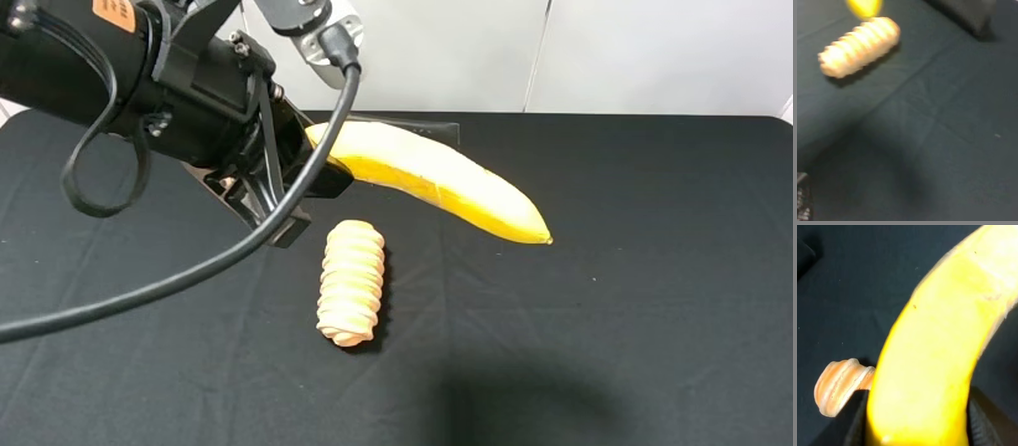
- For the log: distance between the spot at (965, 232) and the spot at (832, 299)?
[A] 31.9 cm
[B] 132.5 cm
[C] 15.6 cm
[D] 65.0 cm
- [C] 15.6 cm
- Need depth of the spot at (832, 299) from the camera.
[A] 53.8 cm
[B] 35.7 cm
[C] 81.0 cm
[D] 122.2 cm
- [B] 35.7 cm
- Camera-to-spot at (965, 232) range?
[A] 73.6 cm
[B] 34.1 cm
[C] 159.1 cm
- [B] 34.1 cm
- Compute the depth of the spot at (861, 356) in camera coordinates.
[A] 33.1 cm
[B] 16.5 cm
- [A] 33.1 cm
